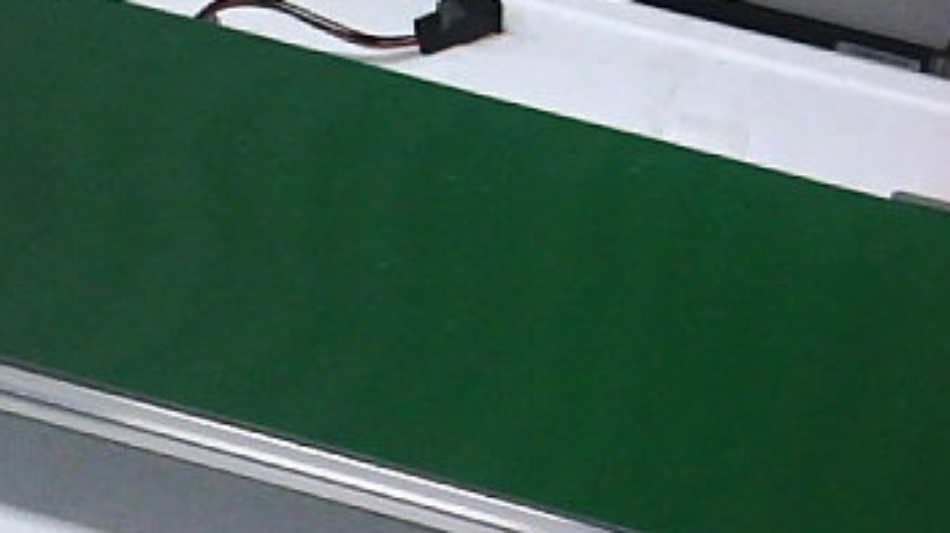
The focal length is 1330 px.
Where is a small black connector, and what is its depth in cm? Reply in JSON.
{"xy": [466, 12], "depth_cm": 56.2}
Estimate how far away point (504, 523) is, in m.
0.34
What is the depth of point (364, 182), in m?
0.40
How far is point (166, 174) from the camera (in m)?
0.40
